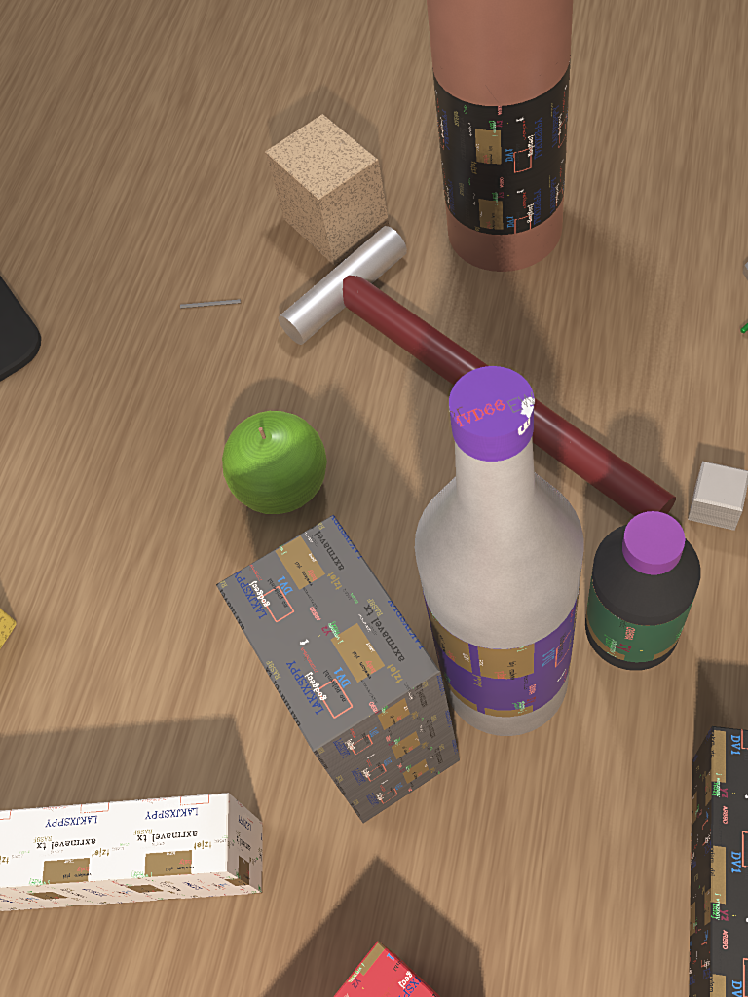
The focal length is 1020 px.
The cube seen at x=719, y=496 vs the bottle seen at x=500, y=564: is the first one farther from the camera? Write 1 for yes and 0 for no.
1
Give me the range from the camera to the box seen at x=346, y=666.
18.4 inches.
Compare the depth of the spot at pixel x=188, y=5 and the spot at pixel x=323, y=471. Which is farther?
The spot at pixel x=188, y=5.
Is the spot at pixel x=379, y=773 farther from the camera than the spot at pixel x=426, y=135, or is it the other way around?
The spot at pixel x=426, y=135.
